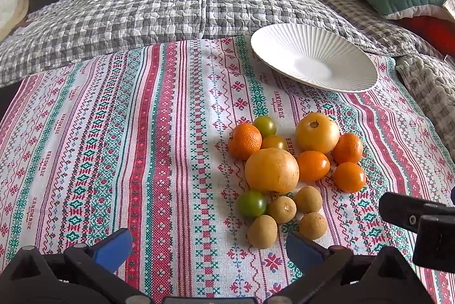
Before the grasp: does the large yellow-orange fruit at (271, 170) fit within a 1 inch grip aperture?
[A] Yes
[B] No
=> [B]
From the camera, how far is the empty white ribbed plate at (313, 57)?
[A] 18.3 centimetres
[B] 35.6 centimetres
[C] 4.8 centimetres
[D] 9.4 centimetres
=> [B]
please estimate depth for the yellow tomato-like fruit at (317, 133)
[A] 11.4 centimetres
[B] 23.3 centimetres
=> [B]
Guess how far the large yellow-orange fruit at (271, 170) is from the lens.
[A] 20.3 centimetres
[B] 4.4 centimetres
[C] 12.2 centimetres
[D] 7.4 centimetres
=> [A]
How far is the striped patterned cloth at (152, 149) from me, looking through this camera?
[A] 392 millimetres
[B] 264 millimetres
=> [B]
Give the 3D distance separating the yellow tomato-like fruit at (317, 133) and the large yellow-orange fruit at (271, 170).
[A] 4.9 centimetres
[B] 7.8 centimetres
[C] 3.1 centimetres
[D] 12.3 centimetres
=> [B]
